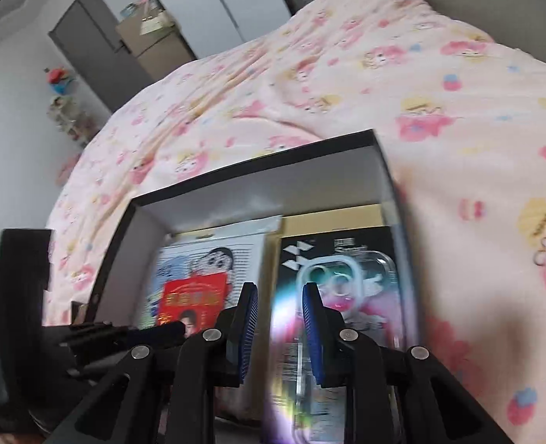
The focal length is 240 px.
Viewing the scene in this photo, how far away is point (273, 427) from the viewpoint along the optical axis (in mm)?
126

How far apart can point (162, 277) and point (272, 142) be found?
24.0 centimetres

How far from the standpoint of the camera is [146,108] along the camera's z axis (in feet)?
2.486

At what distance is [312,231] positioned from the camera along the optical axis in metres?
0.232

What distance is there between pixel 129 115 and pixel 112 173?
1.366ft

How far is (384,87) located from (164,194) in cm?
33.2

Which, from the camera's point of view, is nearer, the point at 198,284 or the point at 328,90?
the point at 198,284

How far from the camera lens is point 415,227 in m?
0.180

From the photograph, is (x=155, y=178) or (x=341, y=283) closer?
(x=341, y=283)

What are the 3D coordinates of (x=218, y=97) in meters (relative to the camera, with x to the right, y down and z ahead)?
(-0.142, -0.319, 0.551)

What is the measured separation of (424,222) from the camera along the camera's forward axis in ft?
0.579

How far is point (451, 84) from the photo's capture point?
0.213m

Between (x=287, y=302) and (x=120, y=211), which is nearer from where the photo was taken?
(x=287, y=302)

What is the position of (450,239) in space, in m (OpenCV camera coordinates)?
(0.141, 0.013, 0.155)

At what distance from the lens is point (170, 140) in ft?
1.684

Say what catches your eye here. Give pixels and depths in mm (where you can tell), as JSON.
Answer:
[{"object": "white cartoon-print packet", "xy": [213, 256], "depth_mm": 239}, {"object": "black screen-protector box", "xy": [294, 272], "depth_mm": 193}, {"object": "clear phone case", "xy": [345, 284]}, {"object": "pink blanket", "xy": [438, 116], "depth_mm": 207}, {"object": "grey door", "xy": [88, 39]}]

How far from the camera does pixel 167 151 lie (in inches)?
19.22

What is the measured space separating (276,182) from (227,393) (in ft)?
0.632
